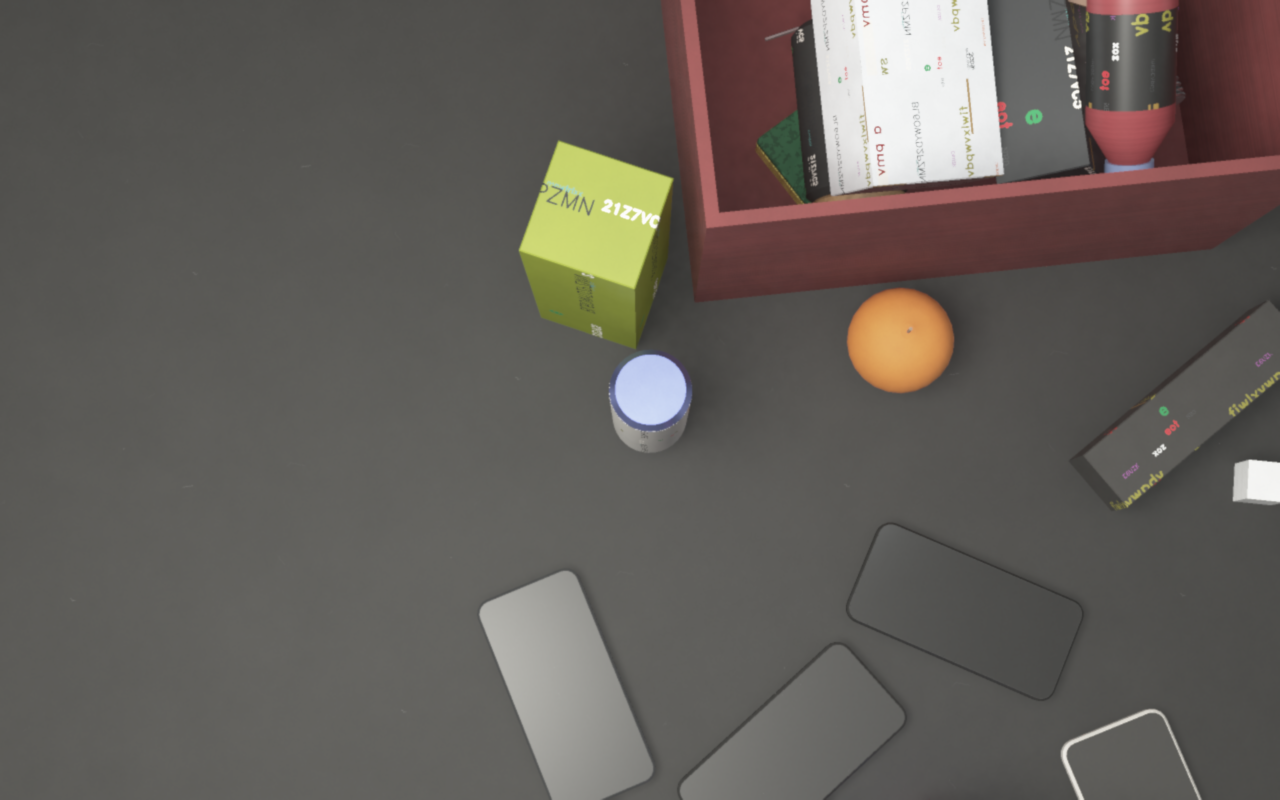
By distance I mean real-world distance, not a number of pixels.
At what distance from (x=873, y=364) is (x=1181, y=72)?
12.83 inches

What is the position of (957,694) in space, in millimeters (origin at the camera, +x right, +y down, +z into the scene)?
(223, 207, 1113)

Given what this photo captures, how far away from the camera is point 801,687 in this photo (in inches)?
43.53

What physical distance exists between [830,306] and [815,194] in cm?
9.5

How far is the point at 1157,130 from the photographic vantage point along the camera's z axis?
976 mm

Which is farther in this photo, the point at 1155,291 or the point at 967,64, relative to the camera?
the point at 1155,291

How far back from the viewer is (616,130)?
1170 millimetres

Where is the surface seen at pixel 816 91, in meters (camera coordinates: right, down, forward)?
(0.121, -0.212, 1.087)

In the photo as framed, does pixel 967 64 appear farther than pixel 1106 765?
No

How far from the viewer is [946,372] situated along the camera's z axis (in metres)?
1.145

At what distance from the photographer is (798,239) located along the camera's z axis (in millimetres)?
989

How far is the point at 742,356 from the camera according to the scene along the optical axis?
1147 millimetres

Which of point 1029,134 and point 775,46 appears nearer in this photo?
point 1029,134

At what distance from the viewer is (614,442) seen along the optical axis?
1138 mm

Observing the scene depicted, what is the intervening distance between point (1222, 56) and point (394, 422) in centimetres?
62.9

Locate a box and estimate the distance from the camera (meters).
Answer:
[1184,409], 1.101 meters

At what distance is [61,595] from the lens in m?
1.124

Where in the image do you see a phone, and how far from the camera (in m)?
(802,735), 1.101 m

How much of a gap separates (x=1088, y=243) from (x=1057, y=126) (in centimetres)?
11.6
